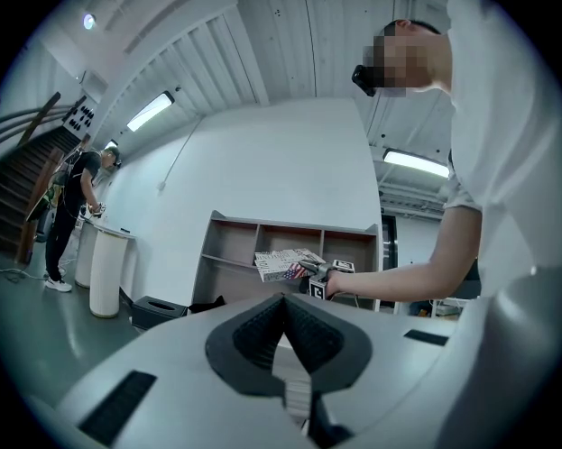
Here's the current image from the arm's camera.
[request] Depth comparison between the point at (280, 261) and the point at (286, 281): which is farther?
[reply] point at (286, 281)
[request] Does the point at (325, 124) fall at a range of less than 200 centimeters from the camera? Reply YES or NO.
[reply] YES
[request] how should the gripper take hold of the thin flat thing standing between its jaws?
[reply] squeeze gently from both sides
[request] Say the depth of the point at (378, 153). [cm]
[reply] 170.1
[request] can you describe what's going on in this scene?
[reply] a black gripper is in front over a pale work surface, and someone in a white top with a dark device on their head is reaching in from the right. behind that is a low shelf unit against a white wall, and another person in dark clothes stands at a white table on the left near some stairs. the ceiling is white and ribbed with long bright lights.
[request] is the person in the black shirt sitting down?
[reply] no, they're standing.
[request] What's the spatial distance between the point at (280, 261) and the point at (378, 153)? [cm]
[reply] 230.1
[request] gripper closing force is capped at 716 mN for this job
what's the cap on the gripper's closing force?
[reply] it's capped at 716 mN.
